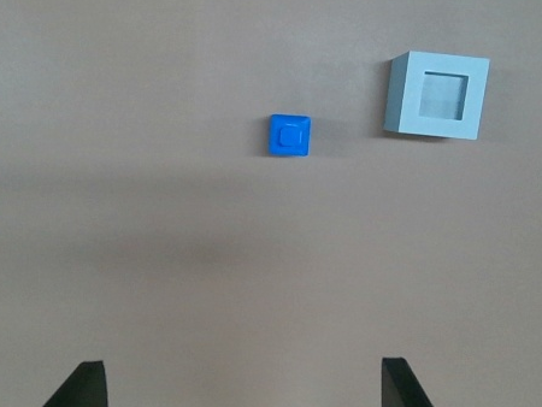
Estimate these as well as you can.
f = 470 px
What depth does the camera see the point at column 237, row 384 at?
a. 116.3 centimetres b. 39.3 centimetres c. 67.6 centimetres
c.
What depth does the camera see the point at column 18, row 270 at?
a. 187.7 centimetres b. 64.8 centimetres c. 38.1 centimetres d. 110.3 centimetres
b.
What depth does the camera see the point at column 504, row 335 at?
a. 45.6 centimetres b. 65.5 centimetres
b.
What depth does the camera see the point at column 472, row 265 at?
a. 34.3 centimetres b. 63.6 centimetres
b.
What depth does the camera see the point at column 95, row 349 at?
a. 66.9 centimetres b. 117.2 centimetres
a.
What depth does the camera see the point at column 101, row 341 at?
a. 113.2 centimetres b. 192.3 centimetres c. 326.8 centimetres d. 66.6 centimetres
d.
